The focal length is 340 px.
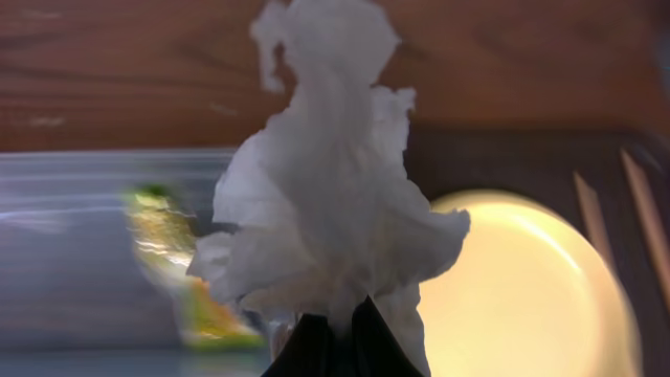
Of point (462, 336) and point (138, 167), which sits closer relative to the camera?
point (462, 336)

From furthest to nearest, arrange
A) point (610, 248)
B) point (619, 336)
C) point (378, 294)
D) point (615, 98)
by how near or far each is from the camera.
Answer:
point (615, 98) > point (610, 248) > point (619, 336) > point (378, 294)

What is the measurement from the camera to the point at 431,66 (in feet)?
1.047

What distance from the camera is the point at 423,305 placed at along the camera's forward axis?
10.33 inches

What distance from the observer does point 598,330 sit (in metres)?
0.258

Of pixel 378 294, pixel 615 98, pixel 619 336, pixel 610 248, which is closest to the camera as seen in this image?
pixel 378 294

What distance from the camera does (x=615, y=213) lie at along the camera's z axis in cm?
28.1

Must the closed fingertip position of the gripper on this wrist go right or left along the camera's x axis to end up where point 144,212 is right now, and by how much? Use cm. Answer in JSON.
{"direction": "left", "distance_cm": 12.6}

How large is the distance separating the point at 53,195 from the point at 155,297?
0.125m

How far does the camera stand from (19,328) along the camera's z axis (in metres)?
0.257

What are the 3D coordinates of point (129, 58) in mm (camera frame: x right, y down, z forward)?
(-197, -124, 319)

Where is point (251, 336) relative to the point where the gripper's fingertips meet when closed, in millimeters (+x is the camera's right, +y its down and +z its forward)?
(-63, 77, 159)

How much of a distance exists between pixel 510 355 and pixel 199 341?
0.236m

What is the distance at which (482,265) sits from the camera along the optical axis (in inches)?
10.65

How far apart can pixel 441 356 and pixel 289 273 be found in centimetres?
21.3

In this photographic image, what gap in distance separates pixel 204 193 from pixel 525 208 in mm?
260

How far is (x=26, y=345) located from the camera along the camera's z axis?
25.4 centimetres

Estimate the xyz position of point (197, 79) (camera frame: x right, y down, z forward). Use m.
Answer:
(-0.130, -0.102, 0.314)

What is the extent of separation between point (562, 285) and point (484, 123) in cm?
14.7

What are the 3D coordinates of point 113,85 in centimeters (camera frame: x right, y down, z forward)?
(-20.7, -9.6, 31.2)

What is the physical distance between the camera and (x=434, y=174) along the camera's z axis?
289 millimetres

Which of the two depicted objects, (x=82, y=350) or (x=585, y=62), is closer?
(x=82, y=350)

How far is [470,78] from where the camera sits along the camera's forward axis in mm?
316

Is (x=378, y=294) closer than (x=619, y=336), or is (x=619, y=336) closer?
(x=378, y=294)

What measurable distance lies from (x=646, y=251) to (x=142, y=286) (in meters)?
0.404

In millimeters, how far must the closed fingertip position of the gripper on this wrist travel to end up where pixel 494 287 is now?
217

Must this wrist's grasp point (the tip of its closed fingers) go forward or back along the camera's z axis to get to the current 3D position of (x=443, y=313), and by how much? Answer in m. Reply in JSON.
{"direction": "forward", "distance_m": 0.166}
